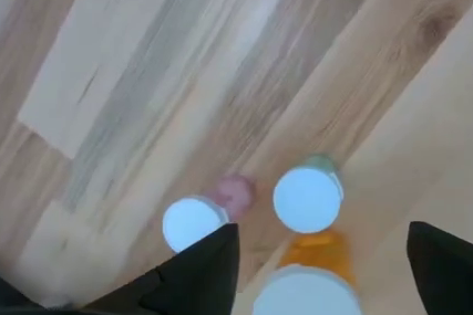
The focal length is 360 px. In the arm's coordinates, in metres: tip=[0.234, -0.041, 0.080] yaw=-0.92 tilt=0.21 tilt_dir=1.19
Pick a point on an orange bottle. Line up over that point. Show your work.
Orange bottle: pixel (309, 307)
Spot straight below the gripper: (325, 213)
Offset right in the image: about -0.005 m
Offset up in the image: about -0.039 m
Image right, in the arm's axes = (cos(yaw), sin(yaw)) = (cos(-0.92), sin(-0.92)) = (0.606, -0.796)
Image up, in the arm's axes = (-sin(yaw), cos(yaw)) = (0.796, 0.606)
Move = offset right * image right + offset up * image up = -0.005 * (0.606, -0.796) + (-0.039) * (0.796, 0.606) = (-0.034, -0.020) m
Target = tip + move = (0.234, -0.041) + (-0.034, -0.020) = (0.200, -0.061) m
Length of the move = sqrt((-0.034)^2 + (-0.020)^2) = 0.039 m
Lined up before the move (within 0.02 m)? 0.039 >= 0.02, so no
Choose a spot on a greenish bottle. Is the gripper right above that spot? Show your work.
Greenish bottle: pixel (308, 197)
Spot straight below the gripper: (325, 213)
Offset right in the image: about -0.007 m
Offset up in the image: about 0.006 m
Image right, in the arm's axes = (cos(yaw), sin(yaw)) = (cos(-0.92), sin(-0.92)) = (0.606, -0.796)
Image up, in the arm's axes = (-sin(yaw), cos(yaw)) = (0.796, 0.606)
Move = offset right * image right + offset up * image up = -0.007 * (0.606, -0.796) + 0.006 * (0.796, 0.606) = (0.001, 0.009) m
Target = tip + move = (0.234, -0.041) + (0.001, 0.009) = (0.235, -0.032) m
Length of the move = sqrt(0.001^2 + 0.009^2) = 0.009 m
Lined up (within 0.02 m)? 0.009 < 0.02, so yes
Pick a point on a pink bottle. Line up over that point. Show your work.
Pink bottle: pixel (199, 220)
Spot straight below the gripper: (325, 213)
Offset right in the image: about -0.051 m
Offset up in the image: about -0.005 m
Image right, in the arm's axes = (cos(yaw), sin(yaw)) = (cos(-0.92), sin(-0.92)) = (0.606, -0.796)
Image up, in the arm's axes = (-sin(yaw), cos(yaw)) = (0.796, 0.606)
Move = offset right * image right + offset up * image up = -0.051 * (0.606, -0.796) + (-0.005) * (0.796, 0.606) = (-0.035, 0.038) m
Target = tip + move = (0.234, -0.041) + (-0.035, 0.038) = (0.199, -0.003) m
Length of the move = sqrt((-0.035)^2 + 0.038^2) = 0.052 m
Lined up before the move (within 0.02 m)? 0.052 >= 0.02, so no
